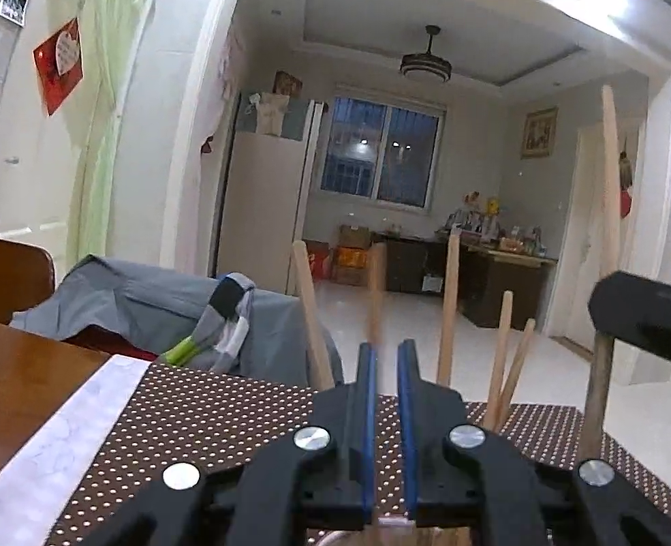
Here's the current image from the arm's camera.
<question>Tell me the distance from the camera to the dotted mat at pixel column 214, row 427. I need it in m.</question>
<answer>0.38 m.</answer>
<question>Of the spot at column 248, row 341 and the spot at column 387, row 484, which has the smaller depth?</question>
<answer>The spot at column 387, row 484.</answer>
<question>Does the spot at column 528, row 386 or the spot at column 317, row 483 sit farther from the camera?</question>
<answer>The spot at column 528, row 386.</answer>
